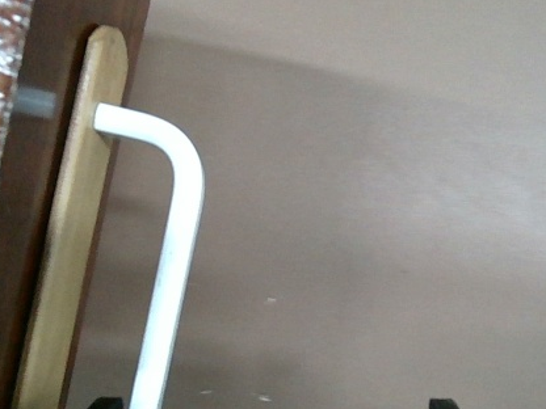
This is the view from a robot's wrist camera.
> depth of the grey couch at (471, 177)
Not in the image
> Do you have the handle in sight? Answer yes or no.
Yes
